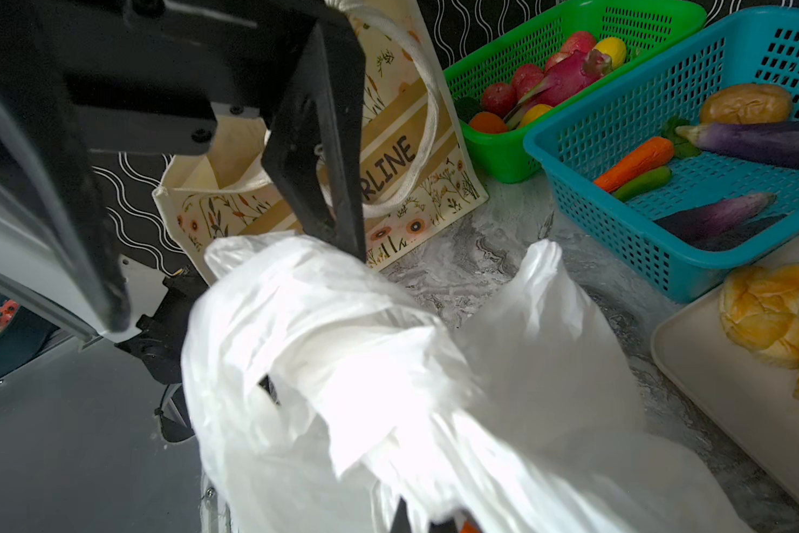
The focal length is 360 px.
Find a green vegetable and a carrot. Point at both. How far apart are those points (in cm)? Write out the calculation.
Green vegetable: pixel (687, 150), depth: about 47.3 cm
Carrot: pixel (654, 153), depth: about 45.5 cm
Offset in the image plane: about 5.5 cm
Depth offset = 47.3 - 45.5 = 1.8 cm
Straight-line distance = sqrt(offset in the image plane^2 + depth offset^2) = sqrt(5.5^2 + 1.8^2) = 5.8 cm
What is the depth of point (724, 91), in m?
0.456
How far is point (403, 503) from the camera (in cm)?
8.3
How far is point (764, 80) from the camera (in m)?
0.457
